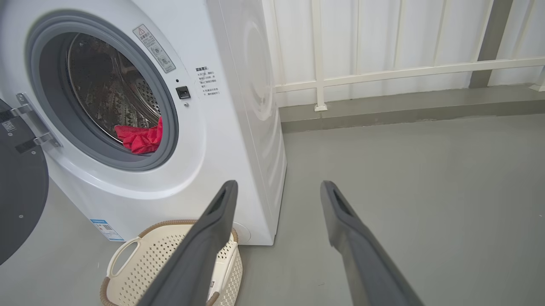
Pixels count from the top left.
Give me the depth of the white railing at pixel x=382, y=75. (Unit: centimeters) Tell me briefly.
=> I'd estimate 115.7 cm.
camera to the spot at pixel x=236, y=19 longer than camera to the spot at pixel x=371, y=71? (yes/no)
=> no
Distance of the white railing at pixel x=382, y=75 relative to the spot at pixel x=446, y=112 (centimeters)? Tell me briefly.
=> It's about 38.0 cm.
Along the viewing direction, how far away is the spot at pixel x=255, y=158 (centimeters)? Tell me briefly.
=> About 47.5 cm.
Compute the depth of the spot at pixel x=405, y=69 in camera coordinates. (Unit: centimeters) Tell me briefly.
=> Its depth is about 112.1 cm.
Need depth of the spot at pixel x=446, y=112 from the camera. (Unit: centimeters) Tell me briefly.
=> It's roughly 104.6 cm from the lens.
Please tell me the depth of the spot at pixel x=452, y=234 as seen from the camera. (Unit: centimeters) Tell me briefly.
=> I'd estimate 55.4 cm.
What's the depth of the spot at pixel x=437, y=12 in this frame (centimeters)? Tell me briefly.
=> Its depth is about 96.6 cm.
